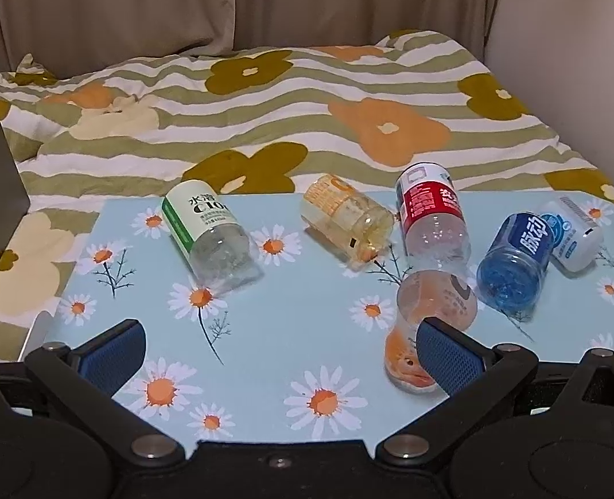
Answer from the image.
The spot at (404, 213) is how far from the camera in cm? 41.7 cm
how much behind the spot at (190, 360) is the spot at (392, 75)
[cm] 78.5 cm
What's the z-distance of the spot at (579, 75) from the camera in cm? 87.3 cm
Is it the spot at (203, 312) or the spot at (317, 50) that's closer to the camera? the spot at (203, 312)
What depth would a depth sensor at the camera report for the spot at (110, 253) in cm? 41.6 cm
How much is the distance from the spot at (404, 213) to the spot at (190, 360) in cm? 24.4 cm
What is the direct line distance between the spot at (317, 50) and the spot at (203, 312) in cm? 114.6 cm
